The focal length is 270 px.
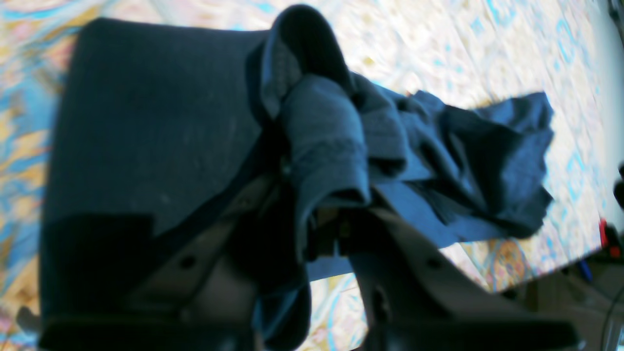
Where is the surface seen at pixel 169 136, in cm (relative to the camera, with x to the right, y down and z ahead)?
(-8.4, -2.4, 15.1)

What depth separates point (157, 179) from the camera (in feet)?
0.488

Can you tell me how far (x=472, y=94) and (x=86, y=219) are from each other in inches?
15.66

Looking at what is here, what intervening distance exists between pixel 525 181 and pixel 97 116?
32.7 cm

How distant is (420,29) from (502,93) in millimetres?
174

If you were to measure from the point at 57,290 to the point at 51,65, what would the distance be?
4.78 inches

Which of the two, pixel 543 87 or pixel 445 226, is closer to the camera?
pixel 445 226

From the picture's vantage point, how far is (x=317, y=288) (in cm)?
21.8

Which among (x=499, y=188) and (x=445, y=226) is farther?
(x=445, y=226)

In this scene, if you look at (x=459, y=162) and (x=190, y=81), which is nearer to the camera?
(x=190, y=81)

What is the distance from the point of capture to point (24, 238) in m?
0.136

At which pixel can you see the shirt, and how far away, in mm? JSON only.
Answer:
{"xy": [477, 161], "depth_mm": 242}

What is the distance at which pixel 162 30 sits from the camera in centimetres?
15.3

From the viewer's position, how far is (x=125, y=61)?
0.474 ft

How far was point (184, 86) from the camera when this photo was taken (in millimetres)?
153

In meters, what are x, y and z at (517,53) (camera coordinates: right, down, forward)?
(0.305, -0.189, 0.398)

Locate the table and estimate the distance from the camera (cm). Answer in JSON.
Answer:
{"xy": [439, 39], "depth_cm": 30.7}

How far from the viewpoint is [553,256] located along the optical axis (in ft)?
1.428

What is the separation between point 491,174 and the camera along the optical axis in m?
0.238
